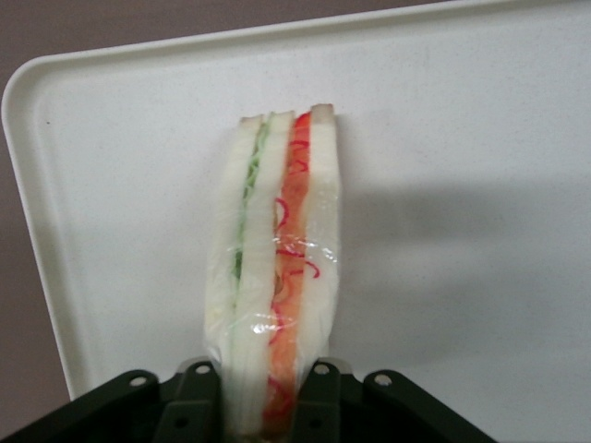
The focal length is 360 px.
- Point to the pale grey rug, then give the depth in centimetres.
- Not in view.
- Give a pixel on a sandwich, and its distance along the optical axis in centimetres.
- (277, 268), 12.4 cm
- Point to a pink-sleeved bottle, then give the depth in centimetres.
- Not visible.
